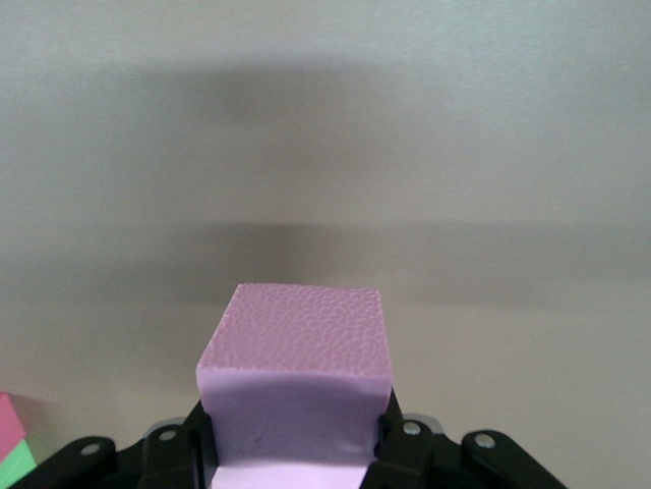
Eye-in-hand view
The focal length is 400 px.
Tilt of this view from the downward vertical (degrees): 25
